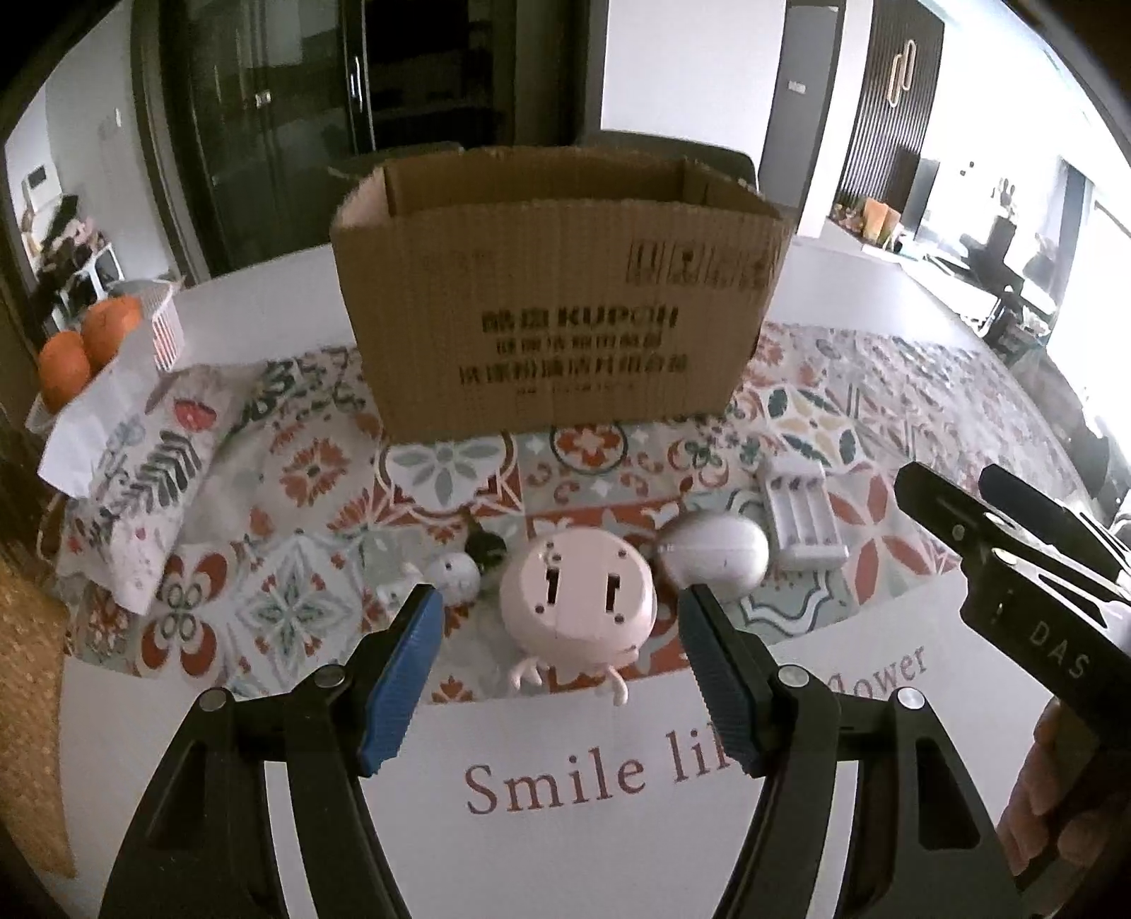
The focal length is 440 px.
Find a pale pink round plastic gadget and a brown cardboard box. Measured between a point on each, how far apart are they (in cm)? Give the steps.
Pale pink round plastic gadget: pixel (579, 594), depth ~ 17.8 cm
Brown cardboard box: pixel (516, 288), depth ~ 18.8 cm
Gap in the image plane ~ 14.0 cm
Depth gap = 18.8 - 17.8 = 1.0 cm
Distance = sqrt(gap in the image plane**2 + depth gap**2) = sqrt(14.0**2 + 1.0**2) = 14.0 cm
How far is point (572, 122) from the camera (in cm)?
105.9
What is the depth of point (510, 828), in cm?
14.4
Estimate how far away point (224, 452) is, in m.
0.26
